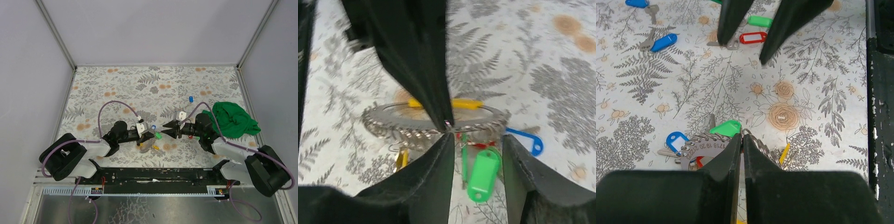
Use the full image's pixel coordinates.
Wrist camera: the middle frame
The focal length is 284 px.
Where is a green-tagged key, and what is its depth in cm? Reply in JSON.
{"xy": [484, 173], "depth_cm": 25.2}
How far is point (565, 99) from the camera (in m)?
0.325
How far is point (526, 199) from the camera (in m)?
0.075
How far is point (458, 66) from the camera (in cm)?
34.0
